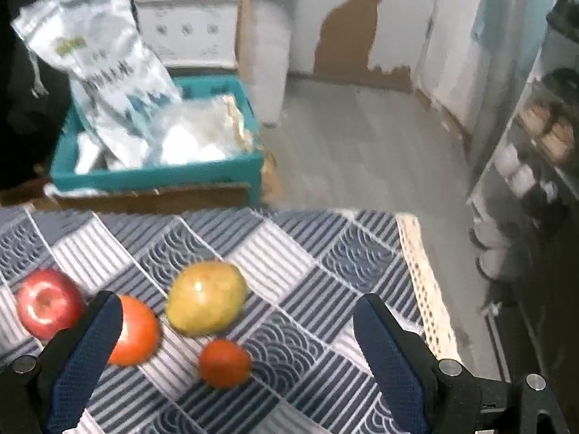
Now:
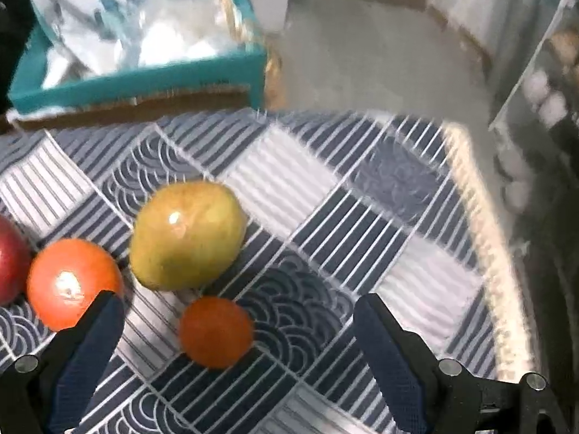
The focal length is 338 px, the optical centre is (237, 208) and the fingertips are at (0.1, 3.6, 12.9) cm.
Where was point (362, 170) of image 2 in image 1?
[331, 253]
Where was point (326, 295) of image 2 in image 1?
[303, 342]
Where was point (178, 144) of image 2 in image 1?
[197, 233]
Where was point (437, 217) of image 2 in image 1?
[388, 285]
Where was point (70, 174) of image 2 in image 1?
[113, 248]
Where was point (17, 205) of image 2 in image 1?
[70, 267]
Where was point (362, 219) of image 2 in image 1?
[331, 288]
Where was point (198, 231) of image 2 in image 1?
[214, 294]
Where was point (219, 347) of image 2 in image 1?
[226, 374]
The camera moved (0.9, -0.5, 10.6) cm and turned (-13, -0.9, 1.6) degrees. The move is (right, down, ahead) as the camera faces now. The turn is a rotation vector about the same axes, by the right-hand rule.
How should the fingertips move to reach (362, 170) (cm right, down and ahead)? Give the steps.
Match in image 1: (331, 253)
Lens distortion: too large to triangulate
Depth by eye ≈ 27.3 cm
Right of the camera ≈ 10.6 cm
Down from the camera ≈ -3.2 cm
From the fingertips = (right, down, depth) − fingertips = (10.6, -3.2, 27.3) − (0.1, 3.6, 12.9) = (10.5, -6.8, 14.4) cm
Is that point where the fingertips would close? no
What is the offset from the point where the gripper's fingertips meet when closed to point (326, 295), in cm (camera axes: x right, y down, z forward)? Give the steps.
Match in image 1: (303, 342)
Lens distortion: too large to triangulate
Depth by eye ≈ 23.2 cm
Right of the camera ≈ 6.4 cm
Down from the camera ≈ 6.3 cm
From the fingertips = (right, down, depth) − fingertips = (6.4, 6.3, 23.2) − (0.1, 3.6, 12.9) = (6.3, 2.7, 10.3) cm
Is that point where the fingertips would close? no
